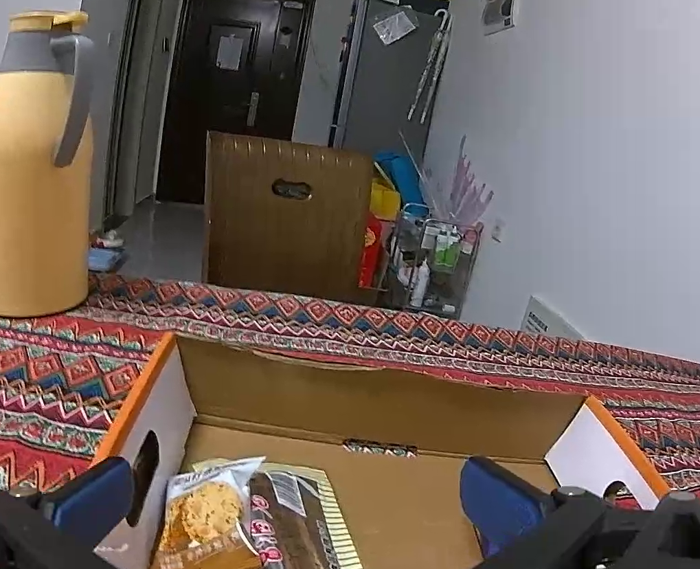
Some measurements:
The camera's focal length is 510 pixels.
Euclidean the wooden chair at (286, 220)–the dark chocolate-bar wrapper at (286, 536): 93 cm
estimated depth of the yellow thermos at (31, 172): 40 cm
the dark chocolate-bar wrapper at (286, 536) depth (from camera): 24 cm
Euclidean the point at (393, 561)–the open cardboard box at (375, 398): 12 cm
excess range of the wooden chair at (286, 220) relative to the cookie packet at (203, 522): 90 cm
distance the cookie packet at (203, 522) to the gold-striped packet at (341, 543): 9 cm
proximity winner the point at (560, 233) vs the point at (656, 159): the point at (656, 159)
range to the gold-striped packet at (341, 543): 27 cm
